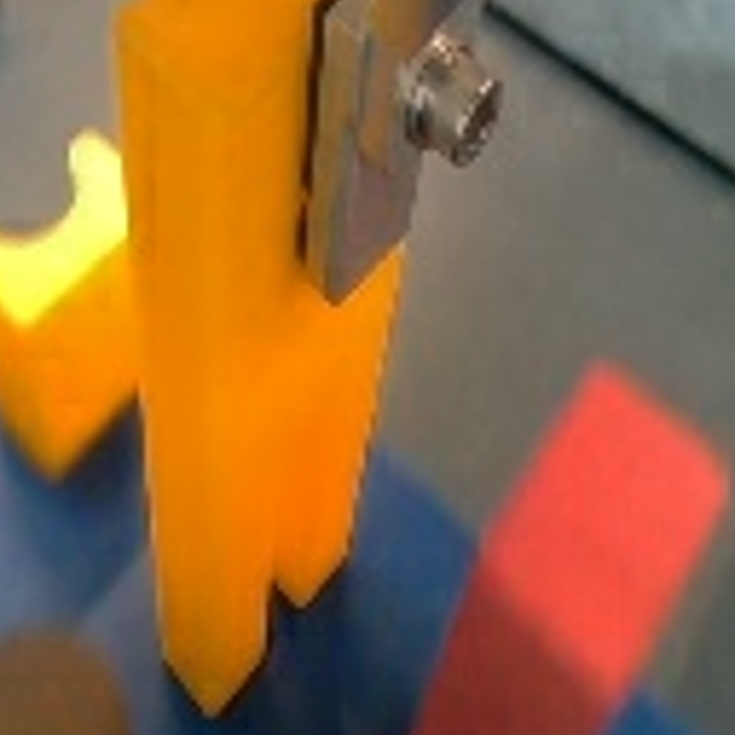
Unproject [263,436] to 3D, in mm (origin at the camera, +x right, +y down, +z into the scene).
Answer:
(-19, 10, 166)

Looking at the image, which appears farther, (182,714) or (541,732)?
(182,714)

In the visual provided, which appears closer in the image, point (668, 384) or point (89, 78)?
point (668, 384)

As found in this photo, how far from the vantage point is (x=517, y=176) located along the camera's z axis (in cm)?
41.1

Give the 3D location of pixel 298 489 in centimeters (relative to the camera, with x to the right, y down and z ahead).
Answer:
(-1.6, 2.1, 20.8)

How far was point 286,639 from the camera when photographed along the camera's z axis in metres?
0.241

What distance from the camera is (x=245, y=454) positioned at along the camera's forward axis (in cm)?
16.4

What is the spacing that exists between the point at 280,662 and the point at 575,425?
0.110 m

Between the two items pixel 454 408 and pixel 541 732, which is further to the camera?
pixel 454 408

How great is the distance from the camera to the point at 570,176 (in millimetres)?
415

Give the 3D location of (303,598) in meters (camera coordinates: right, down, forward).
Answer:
(-0.017, 0.046, 0.243)

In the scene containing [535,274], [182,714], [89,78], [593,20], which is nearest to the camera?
[182,714]

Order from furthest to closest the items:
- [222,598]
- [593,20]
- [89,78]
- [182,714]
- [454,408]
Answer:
[593,20] → [89,78] → [454,408] → [182,714] → [222,598]

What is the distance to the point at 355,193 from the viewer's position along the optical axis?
0.128 metres

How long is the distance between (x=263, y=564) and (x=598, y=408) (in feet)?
0.257

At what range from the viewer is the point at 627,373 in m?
0.365

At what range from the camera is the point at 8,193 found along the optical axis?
1.212 ft

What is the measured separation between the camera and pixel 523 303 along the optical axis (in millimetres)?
375

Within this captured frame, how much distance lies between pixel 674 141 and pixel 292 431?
308mm

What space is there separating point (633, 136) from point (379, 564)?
0.798 ft

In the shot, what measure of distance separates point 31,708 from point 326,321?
0.269ft

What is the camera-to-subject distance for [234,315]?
0.454 feet

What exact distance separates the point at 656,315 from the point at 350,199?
0.913ft
